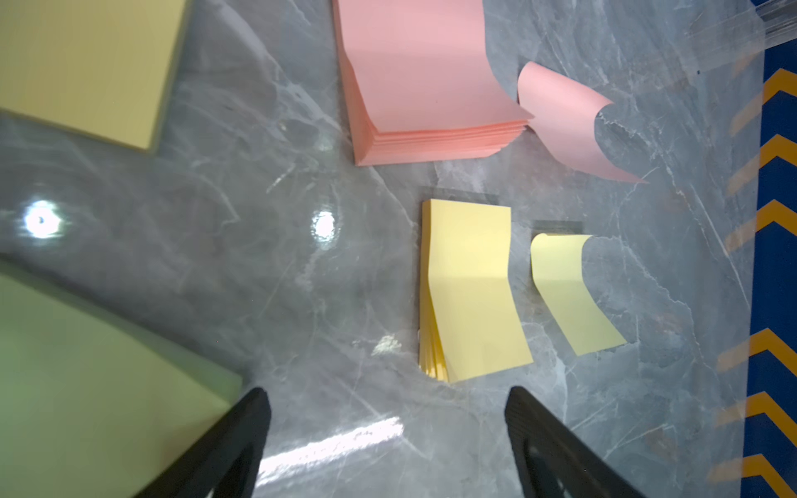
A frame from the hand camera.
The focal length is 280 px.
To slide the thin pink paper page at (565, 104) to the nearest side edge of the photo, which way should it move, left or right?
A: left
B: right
B
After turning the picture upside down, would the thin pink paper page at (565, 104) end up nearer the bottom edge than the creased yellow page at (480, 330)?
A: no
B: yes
B
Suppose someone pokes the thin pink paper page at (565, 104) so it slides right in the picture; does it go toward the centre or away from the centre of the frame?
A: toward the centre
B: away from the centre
B
